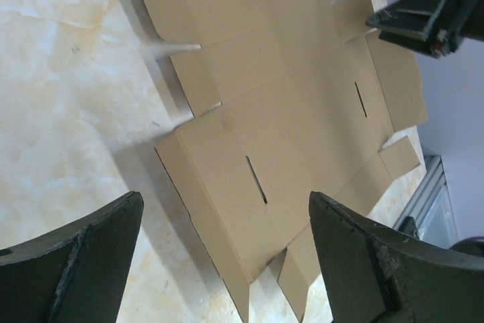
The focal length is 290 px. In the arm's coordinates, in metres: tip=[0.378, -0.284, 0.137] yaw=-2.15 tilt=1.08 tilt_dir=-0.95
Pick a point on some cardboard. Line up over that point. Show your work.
Cardboard: pixel (313, 87)
Where the gripper would land: (145, 194)
Error right in the image ≈ 0.228 m
Error up in the image ≈ 0.142 m
Image right, in the arm's axes = (cos(yaw), sin(yaw)) = (cos(-2.15), sin(-2.15)) = (-0.547, -0.837)
Image up, in the arm's axes = (-sin(yaw), cos(yaw)) = (0.837, -0.547)
Move = error right × image right + error up × image up = 0.228 × (-0.547, -0.837) + 0.142 × (0.837, -0.547) = (-0.006, -0.269) m
Target = tip + move = (0.378, -0.284) + (-0.006, -0.269) = (0.372, -0.553) m
Length of the move = √((-0.006)² + (-0.269)²) = 0.269 m
Lined up before the move (within 0.02 m)? 0.269 ≥ 0.02, so no
